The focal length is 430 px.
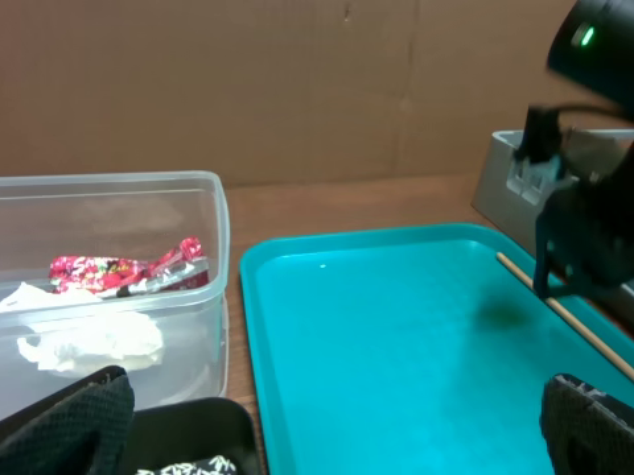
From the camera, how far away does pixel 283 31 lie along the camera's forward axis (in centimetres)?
52.5

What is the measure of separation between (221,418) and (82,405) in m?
0.185

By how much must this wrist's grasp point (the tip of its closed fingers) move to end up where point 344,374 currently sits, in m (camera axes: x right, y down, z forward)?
(0.016, 0.068, 0.223)

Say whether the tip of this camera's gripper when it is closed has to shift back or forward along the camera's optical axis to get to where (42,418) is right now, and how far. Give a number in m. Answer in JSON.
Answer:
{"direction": "back", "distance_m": 0.025}

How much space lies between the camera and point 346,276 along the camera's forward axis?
1.396 ft

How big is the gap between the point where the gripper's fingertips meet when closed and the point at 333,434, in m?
0.201

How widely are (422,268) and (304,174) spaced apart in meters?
0.258

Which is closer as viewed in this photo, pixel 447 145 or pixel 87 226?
pixel 87 226

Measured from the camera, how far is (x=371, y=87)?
1.933ft

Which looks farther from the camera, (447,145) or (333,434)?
(447,145)

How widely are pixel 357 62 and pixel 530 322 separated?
389mm

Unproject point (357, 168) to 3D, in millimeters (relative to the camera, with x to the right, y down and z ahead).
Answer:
(62, -104, 645)

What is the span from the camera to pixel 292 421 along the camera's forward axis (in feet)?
0.926

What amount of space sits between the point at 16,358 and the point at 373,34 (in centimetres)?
51.6

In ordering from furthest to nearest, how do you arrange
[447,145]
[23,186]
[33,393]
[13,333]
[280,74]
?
1. [447,145]
2. [280,74]
3. [23,186]
4. [33,393]
5. [13,333]

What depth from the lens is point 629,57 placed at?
212 mm

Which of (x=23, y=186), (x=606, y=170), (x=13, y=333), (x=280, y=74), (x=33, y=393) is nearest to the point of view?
(x=13, y=333)

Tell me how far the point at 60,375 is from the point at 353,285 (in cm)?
24.8

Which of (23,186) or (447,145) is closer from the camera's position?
(23,186)

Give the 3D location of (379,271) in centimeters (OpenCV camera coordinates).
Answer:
(6.4, 3.4, 43.5)

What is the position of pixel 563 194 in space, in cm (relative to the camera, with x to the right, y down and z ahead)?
(16.3, -2.8, 27.4)

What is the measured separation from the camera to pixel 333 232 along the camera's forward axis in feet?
1.532

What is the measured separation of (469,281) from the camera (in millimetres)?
424

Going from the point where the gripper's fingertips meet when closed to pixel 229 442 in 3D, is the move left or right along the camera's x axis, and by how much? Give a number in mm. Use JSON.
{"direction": "left", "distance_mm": 55}

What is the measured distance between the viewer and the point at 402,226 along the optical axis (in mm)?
532

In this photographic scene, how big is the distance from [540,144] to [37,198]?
0.397 m

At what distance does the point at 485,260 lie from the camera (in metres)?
0.459
